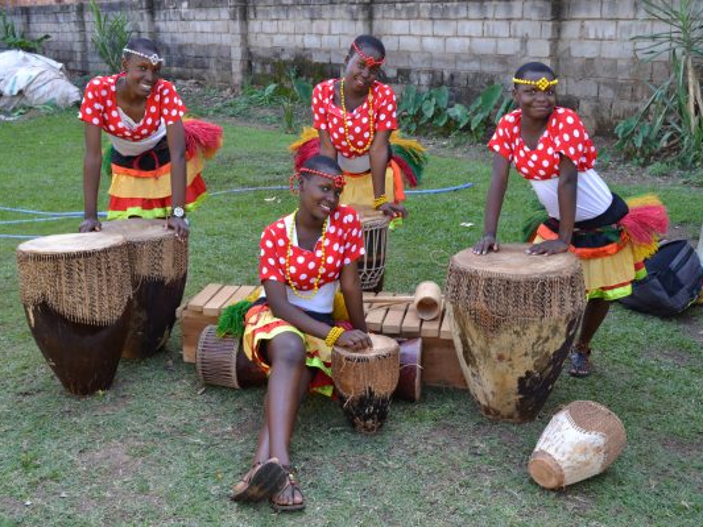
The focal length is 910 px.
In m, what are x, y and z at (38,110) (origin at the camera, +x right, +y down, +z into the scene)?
(-5.49, -2.70, 16.00)

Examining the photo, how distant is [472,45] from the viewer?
38.9 feet

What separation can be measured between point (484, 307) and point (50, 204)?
19.4ft

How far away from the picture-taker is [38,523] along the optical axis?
10.9 feet

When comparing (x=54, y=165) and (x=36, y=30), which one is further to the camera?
(x=36, y=30)

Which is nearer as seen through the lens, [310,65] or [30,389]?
[30,389]

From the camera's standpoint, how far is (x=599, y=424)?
3502 mm

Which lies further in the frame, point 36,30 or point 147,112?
point 36,30

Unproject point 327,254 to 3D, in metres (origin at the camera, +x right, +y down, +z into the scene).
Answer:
(-0.10, -0.04, 3.91)

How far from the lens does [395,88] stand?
13.2 meters

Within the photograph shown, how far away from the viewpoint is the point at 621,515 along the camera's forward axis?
3.31 m

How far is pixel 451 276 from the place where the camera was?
3.89 metres

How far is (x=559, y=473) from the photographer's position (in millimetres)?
3403

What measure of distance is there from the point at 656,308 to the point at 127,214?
10.1 ft

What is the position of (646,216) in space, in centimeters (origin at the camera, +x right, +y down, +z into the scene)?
(139, -22, 429)

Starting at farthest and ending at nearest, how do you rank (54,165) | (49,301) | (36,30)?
(36,30) → (54,165) → (49,301)

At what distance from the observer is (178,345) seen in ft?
16.5

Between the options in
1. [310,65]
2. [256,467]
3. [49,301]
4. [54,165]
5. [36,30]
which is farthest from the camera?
[36,30]

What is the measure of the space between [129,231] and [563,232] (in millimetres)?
2145

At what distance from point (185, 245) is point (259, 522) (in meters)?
1.88

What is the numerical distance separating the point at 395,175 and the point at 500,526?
2.53m

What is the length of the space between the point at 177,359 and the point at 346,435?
50.7 inches

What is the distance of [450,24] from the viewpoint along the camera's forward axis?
1208 centimetres
